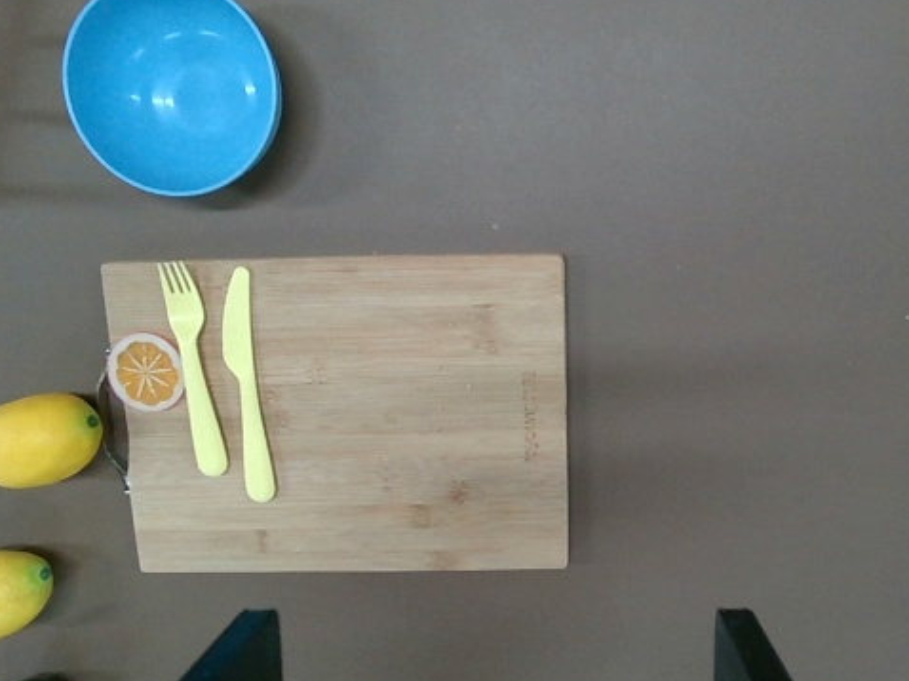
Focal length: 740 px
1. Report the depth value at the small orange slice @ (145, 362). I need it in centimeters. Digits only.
52.6
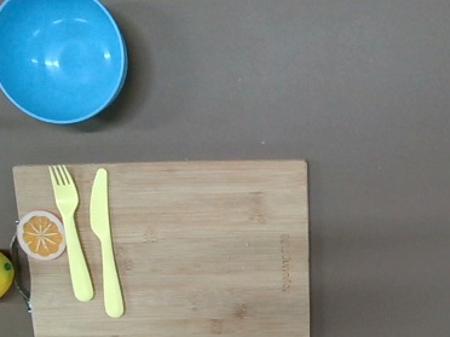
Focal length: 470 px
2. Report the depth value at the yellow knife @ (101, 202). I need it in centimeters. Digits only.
52.3
